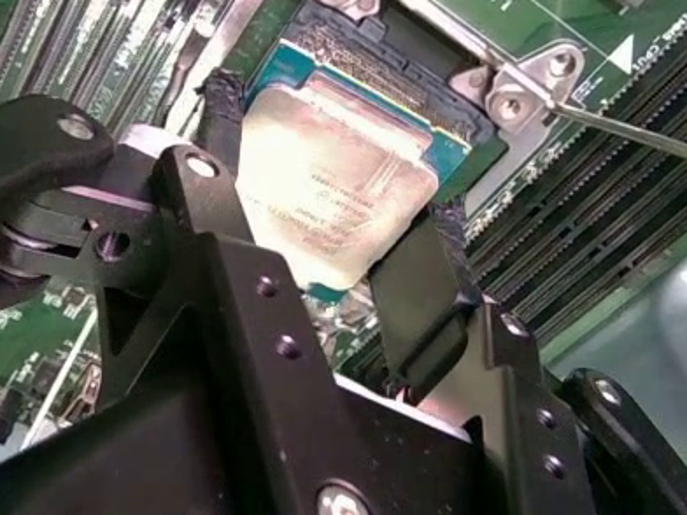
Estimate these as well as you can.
Which is closest to the camera between the spot at x=477, y=242 and the cpu at x=323, y=170? Answer: The cpu at x=323, y=170
Distance of the spot at x=531, y=479 from the lens, in meters? Answer: About 0.084 meters
Depth ordering question: the spot at x=204, y=449 in front of the spot at x=120, y=55 relative to the camera? Answer: Yes
Looking at this photo, what's the depth of the spot at x=55, y=88, in meters? Answer: About 0.151 meters
What distance separates the spot at x=479, y=184 from the camera, in meters? Answer: About 0.170 meters
I need the actual distance from the spot at x=479, y=184 to the cpu at x=323, y=170, not the on-screen one. Report lengths in meters. Answer: About 0.046 meters
